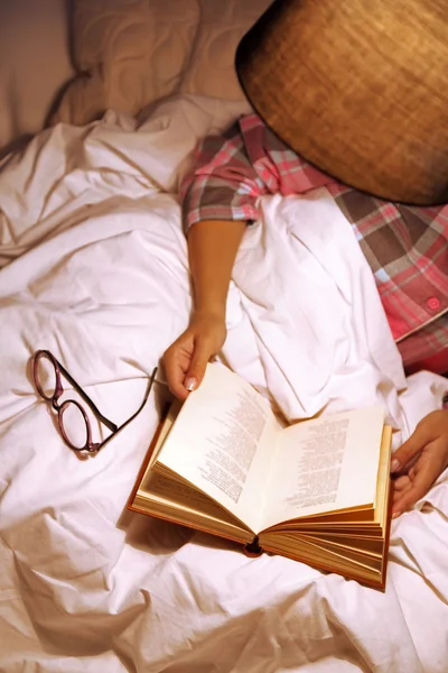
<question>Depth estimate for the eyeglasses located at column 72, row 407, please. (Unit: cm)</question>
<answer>114.6 cm.</answer>
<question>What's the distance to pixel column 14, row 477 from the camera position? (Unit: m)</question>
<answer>1.092 m.</answer>
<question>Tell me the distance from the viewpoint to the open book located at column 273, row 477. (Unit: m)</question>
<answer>1.159 m.</answer>
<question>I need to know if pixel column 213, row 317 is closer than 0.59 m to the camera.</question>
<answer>No.</answer>
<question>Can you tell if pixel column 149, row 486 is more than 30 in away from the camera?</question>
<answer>Yes.</answer>
